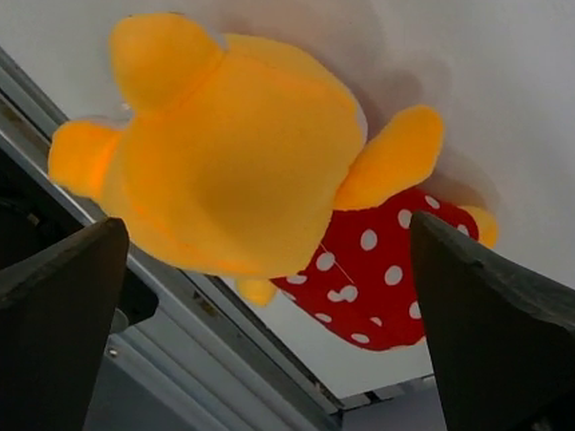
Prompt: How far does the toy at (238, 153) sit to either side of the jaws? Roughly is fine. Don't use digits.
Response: Left ten millimetres.

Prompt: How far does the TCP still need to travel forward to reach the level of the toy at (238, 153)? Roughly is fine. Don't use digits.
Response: Thirty-four millimetres.

